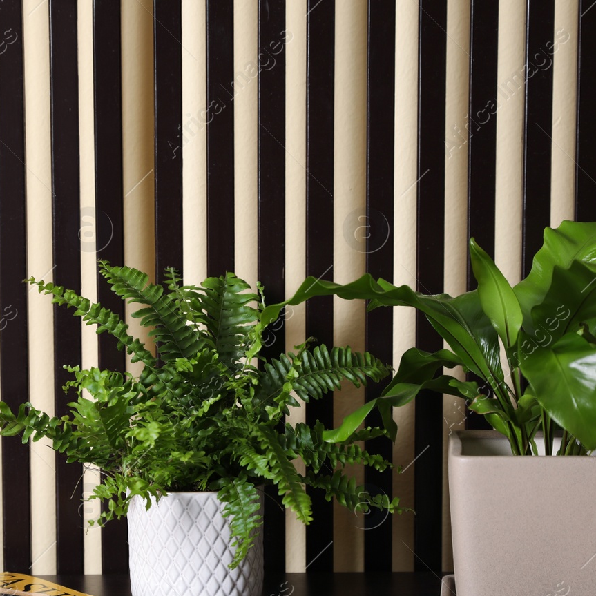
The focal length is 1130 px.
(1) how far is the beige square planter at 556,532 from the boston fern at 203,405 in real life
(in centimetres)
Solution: 30.5 centimetres
